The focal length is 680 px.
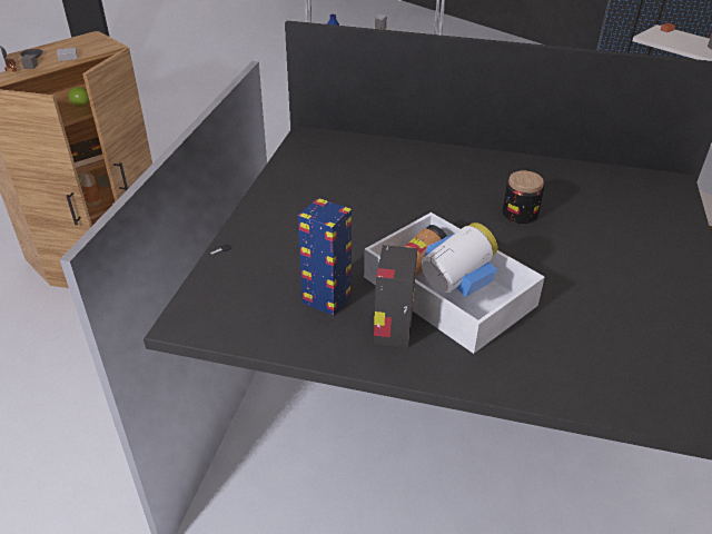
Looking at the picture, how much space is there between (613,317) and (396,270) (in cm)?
47.4

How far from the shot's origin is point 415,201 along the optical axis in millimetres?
1658

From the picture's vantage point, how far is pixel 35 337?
2449mm

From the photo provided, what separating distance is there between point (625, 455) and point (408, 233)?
114.9cm

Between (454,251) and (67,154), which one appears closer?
(454,251)

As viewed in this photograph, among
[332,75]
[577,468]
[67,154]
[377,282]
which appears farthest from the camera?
[67,154]

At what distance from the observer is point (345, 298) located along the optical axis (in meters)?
1.355

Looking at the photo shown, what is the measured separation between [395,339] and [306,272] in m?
0.215

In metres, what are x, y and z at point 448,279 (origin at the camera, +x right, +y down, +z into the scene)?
(0.174, 0.024, 1.265)

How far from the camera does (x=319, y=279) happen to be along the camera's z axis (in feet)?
4.246

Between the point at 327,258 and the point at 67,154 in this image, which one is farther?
the point at 67,154

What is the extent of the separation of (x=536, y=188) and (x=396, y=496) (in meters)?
0.988

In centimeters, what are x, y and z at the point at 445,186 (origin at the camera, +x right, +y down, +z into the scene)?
(22.8, -20.5, 171.6)

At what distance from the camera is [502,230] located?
156.6cm

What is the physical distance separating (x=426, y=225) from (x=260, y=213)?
1.328 feet

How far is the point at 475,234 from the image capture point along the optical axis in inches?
51.18

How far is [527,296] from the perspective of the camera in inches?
51.35

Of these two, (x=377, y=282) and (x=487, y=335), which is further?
(x=487, y=335)

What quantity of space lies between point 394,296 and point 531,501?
107.3cm

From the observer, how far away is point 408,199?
5.466ft

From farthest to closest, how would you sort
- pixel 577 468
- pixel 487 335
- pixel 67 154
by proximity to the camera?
pixel 67 154 → pixel 577 468 → pixel 487 335

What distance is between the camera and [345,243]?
1268mm

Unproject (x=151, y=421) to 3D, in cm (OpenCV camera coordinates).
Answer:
(-48.3, 36.5, 159.9)
